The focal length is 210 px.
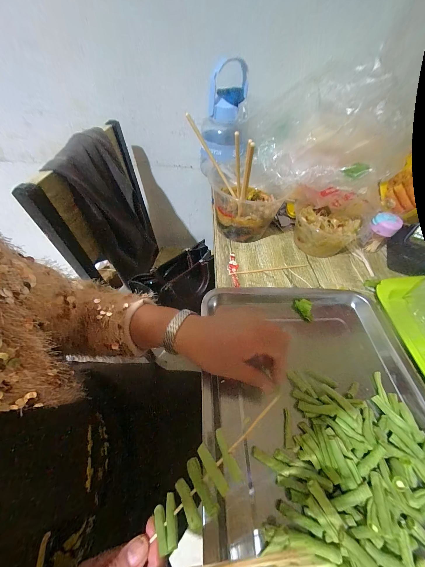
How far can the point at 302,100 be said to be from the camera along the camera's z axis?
32.0 centimetres

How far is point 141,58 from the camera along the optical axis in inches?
13.04

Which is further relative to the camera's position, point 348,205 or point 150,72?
point 348,205

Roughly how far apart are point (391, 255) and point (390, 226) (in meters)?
0.07

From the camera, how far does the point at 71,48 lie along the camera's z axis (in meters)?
0.39

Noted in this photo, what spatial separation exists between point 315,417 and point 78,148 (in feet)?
2.03

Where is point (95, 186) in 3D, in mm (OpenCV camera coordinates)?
(-255, -212, 456)

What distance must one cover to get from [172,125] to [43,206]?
39.8cm

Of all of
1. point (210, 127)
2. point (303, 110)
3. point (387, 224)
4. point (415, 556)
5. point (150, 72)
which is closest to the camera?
point (415, 556)

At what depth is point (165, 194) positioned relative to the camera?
2.770 ft

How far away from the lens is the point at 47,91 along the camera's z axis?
52.6cm

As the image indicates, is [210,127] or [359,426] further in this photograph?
[210,127]

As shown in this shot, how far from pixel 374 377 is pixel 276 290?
7.11 inches

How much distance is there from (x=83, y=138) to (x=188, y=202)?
1.462ft

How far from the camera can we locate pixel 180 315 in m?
0.26

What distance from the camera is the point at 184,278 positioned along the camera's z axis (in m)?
0.55

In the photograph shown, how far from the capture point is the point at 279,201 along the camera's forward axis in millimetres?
398

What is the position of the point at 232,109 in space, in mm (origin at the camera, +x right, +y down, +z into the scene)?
(45, -397, 478)

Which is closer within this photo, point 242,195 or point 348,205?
point 242,195

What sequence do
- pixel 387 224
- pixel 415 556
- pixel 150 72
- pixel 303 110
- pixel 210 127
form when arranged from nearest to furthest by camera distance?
pixel 415 556, pixel 303 110, pixel 150 72, pixel 387 224, pixel 210 127

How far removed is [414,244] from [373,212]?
0.316ft

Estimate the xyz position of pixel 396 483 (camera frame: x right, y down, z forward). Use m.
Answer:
(0.174, 0.189, 0.198)

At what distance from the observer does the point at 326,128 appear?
0.30 meters
